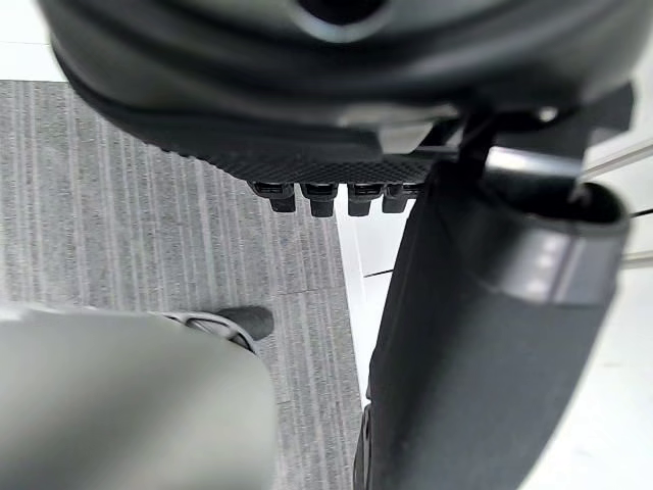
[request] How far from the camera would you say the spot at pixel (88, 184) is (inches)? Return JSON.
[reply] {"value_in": 20.6}
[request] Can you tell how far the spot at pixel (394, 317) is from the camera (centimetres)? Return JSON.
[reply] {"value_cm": 6.3}
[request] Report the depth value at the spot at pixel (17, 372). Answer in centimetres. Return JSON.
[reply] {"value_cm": 14.1}
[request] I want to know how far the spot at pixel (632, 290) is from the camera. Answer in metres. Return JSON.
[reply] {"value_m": 0.200}
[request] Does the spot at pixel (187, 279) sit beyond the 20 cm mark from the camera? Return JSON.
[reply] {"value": true}
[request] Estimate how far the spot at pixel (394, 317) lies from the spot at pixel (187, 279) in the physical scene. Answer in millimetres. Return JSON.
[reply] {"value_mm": 581}
